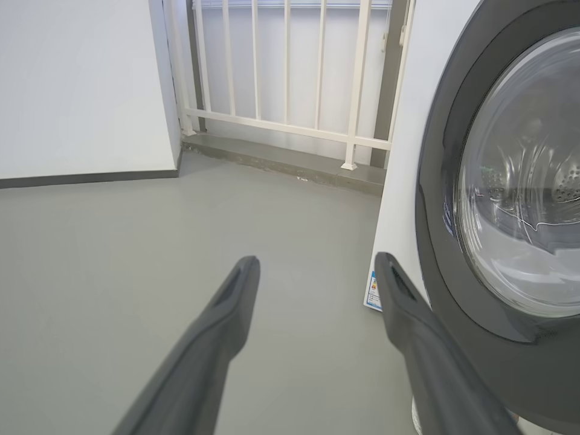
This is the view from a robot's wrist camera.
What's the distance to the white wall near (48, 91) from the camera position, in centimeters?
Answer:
125.5 cm
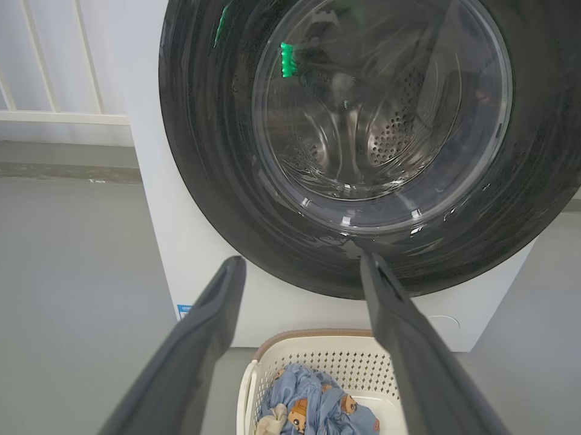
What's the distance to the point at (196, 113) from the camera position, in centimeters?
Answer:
32.0 cm
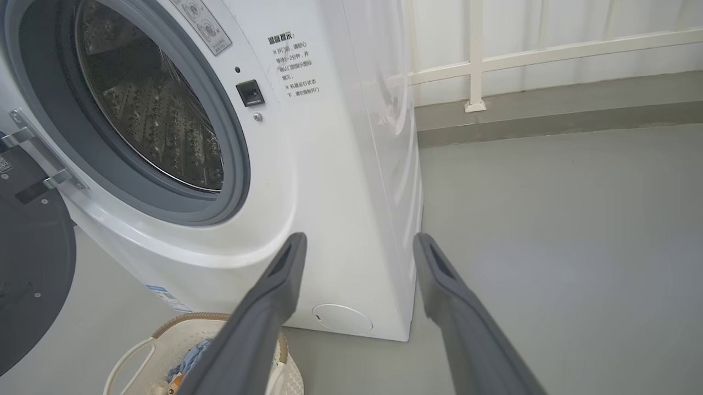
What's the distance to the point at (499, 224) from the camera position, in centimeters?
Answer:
61.6 cm
